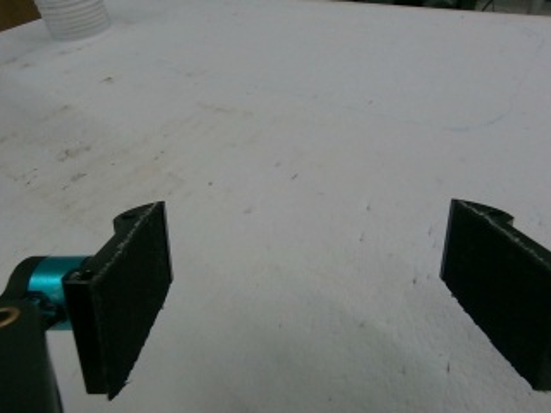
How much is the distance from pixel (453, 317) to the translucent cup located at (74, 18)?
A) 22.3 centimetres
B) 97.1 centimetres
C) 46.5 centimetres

C)

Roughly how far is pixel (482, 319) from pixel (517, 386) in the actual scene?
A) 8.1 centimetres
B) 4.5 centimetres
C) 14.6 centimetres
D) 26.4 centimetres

B)

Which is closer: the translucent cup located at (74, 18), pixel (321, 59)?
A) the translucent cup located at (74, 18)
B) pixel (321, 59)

B)

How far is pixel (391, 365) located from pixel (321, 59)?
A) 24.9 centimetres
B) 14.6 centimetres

A)

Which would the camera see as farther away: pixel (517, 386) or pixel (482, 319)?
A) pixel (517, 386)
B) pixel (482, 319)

A)

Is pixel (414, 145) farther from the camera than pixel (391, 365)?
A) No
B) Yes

B)

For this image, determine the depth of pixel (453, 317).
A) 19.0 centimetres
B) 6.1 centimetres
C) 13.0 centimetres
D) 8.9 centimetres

C)

